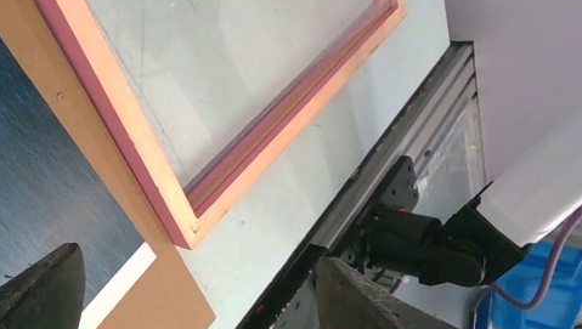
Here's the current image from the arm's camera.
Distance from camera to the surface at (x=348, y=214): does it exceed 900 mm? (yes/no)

no

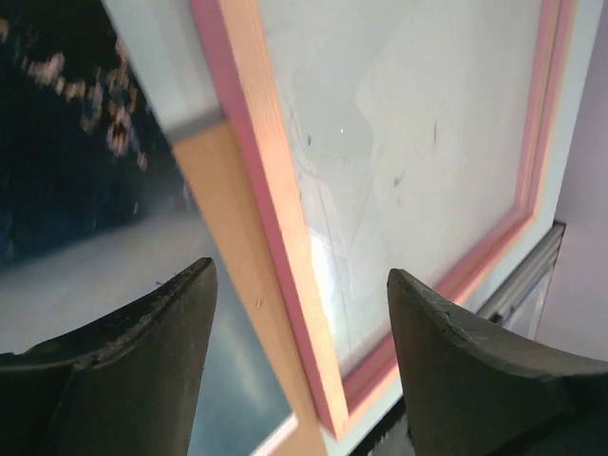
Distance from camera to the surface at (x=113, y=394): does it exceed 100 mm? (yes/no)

no

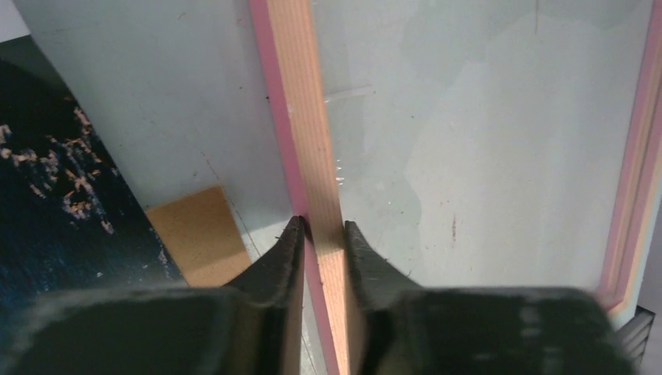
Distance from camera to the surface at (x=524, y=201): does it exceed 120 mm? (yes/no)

yes

